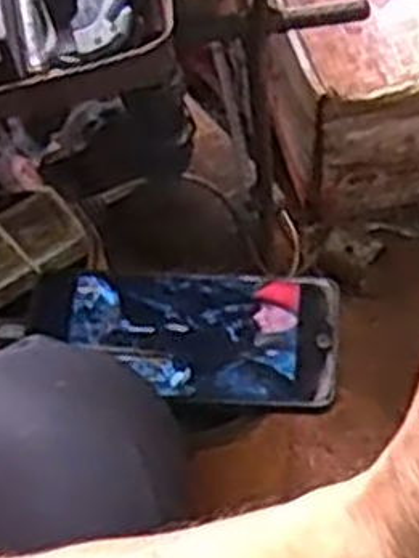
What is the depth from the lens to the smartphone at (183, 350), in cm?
60.5
